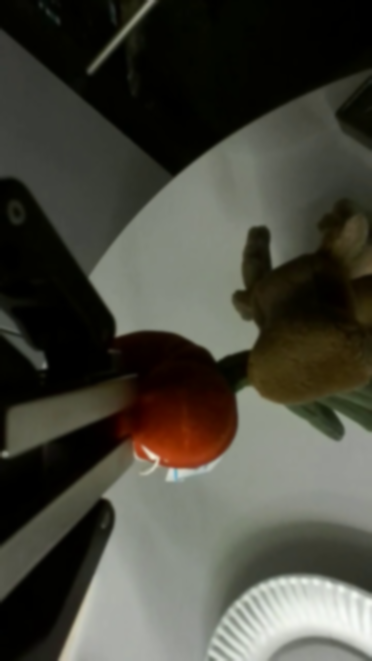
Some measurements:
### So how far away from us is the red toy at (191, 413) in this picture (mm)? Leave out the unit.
134

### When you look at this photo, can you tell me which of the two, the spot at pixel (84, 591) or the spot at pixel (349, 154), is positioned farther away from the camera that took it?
spot at pixel (349, 154)

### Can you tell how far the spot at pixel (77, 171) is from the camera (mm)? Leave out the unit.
1373

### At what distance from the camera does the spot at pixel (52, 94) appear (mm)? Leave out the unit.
1372

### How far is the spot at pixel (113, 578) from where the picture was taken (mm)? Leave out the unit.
417

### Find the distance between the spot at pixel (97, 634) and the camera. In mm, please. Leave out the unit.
408

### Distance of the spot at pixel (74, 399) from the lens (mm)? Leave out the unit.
96

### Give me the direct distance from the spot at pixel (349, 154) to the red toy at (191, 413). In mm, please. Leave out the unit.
369

